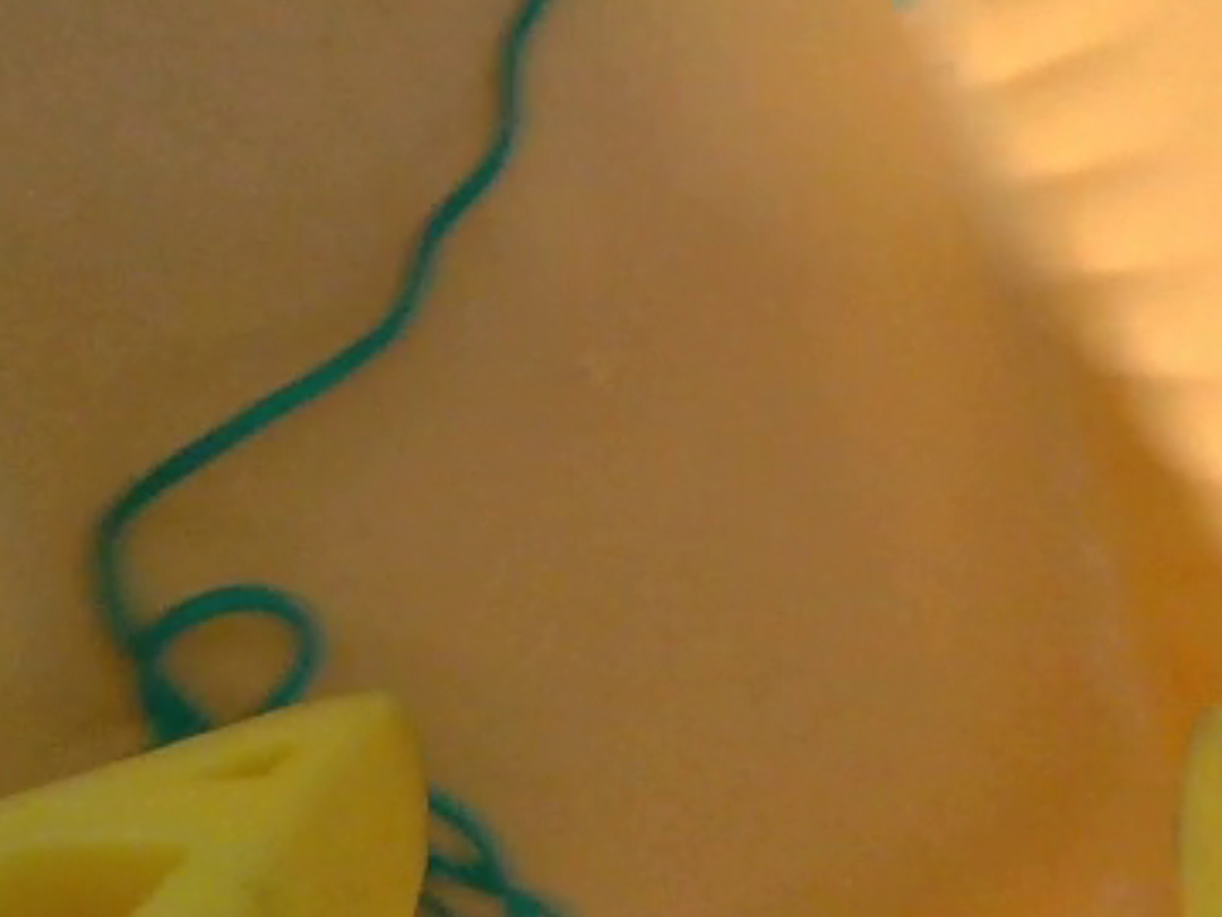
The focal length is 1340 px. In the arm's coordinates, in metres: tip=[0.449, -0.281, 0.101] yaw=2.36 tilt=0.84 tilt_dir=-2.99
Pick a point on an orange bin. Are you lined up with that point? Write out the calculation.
Orange bin: pixel (846, 480)
Spot straight below the gripper: (441, 674)
Error right in the image ≈ 0.057 m
Error up in the image ≈ 0.024 m
Image right, in the arm's axes = (cos(yaw), sin(yaw)) = (cos(2.36), sin(2.36)) = (-0.710, 0.704)
Image up, in the arm's axes = (-sin(yaw), cos(yaw)) = (-0.704, -0.710)
Move = error right × image right + error up × image up = 0.057 × (-0.710, 0.704) + 0.024 × (-0.704, -0.710) = (-0.057, 0.023) m
Goal = tip + move = (0.449, -0.281) + (-0.057, 0.023) = (0.392, -0.258) m
Distance to move = √((-0.057)² + 0.023²) = 0.061 m
Lined up (within 0.02 m)? 0.061 ≥ 0.02, so no
